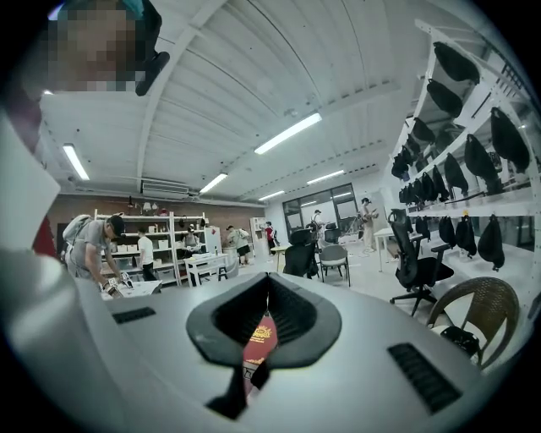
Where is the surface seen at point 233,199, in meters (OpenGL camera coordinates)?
(-1.562, 0.527, -5.399)

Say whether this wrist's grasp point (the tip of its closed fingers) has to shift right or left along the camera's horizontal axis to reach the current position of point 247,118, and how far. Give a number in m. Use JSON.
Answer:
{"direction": "left", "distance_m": 0.344}

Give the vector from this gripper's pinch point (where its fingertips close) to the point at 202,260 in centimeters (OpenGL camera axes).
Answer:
(-127.0, -87.8, -205.7)

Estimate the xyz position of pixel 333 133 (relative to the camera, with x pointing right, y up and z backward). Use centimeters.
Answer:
(133.8, 163.4, -224.7)

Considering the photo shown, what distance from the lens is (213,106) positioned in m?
1.37

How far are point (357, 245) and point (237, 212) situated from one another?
4.96 m

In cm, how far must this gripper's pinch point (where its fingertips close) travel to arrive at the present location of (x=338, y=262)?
223.6

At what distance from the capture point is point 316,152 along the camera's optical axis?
9.714ft

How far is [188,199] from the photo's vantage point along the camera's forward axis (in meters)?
3.78

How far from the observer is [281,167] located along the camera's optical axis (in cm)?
352.8

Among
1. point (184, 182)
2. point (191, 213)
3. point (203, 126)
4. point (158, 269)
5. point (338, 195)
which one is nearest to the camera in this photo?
point (203, 126)

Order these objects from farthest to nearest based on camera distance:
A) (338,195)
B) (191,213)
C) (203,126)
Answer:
1. (338,195)
2. (191,213)
3. (203,126)

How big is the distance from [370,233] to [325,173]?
2.42 meters

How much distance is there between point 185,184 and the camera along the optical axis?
3346 millimetres

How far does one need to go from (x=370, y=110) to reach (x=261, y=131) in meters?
2.06

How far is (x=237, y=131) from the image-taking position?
195.5 centimetres

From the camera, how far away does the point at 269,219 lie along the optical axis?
5.40 m

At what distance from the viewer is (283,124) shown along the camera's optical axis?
1950mm

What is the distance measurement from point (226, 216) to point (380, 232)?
4.97 meters

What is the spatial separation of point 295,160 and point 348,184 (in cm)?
266.5

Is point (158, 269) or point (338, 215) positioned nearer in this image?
point (158, 269)

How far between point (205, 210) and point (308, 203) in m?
3.95

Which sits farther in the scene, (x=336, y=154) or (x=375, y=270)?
(x=336, y=154)

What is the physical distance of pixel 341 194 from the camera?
4.51 metres

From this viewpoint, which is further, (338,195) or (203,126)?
(338,195)

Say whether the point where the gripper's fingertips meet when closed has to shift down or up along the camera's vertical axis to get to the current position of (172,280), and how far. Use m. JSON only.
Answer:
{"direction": "down", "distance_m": 1.732}

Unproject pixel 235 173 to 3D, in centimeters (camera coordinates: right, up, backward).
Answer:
(-97.4, 107.0, -347.8)
